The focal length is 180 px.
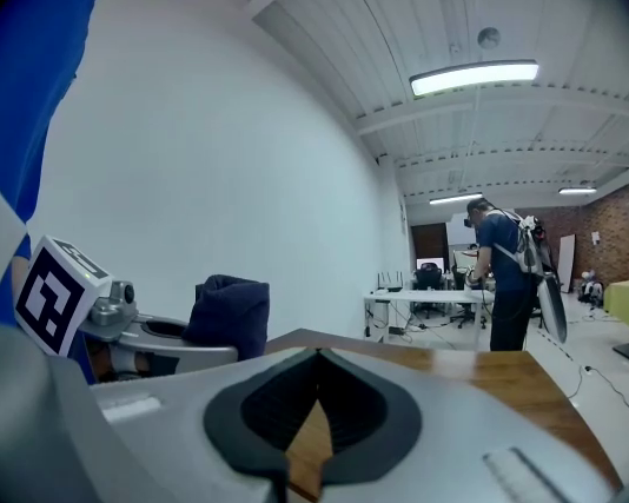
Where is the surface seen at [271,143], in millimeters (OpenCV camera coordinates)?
(-223, -561, 836)

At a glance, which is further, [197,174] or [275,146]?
[275,146]

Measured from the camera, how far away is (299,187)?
0.997 m

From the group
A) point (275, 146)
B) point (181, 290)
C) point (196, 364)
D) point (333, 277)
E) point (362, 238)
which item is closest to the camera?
point (196, 364)

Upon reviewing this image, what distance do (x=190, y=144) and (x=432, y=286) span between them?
12.052ft

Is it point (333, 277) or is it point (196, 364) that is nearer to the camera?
point (196, 364)

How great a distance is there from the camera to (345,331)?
1.306m

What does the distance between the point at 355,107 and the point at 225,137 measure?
1831 millimetres

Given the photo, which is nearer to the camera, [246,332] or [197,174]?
[246,332]

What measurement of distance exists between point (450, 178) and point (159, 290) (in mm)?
4416

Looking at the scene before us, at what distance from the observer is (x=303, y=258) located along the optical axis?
0.977 meters

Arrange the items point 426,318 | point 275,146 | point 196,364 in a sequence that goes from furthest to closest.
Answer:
1. point 426,318
2. point 275,146
3. point 196,364

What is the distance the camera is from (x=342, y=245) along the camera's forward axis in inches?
53.57

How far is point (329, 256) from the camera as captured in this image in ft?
3.934

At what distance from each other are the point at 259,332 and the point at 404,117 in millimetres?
2411

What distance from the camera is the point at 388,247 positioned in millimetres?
2439

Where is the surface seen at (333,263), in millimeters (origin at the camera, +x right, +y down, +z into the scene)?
(136, 82, 1240)

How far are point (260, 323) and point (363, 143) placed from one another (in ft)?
8.408

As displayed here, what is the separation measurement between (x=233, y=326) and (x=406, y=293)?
1853 mm

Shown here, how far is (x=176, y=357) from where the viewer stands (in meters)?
0.100

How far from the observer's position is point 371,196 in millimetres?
2071

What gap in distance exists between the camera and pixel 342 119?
1627 millimetres

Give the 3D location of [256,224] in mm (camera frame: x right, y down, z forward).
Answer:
(-251, -118, 747)
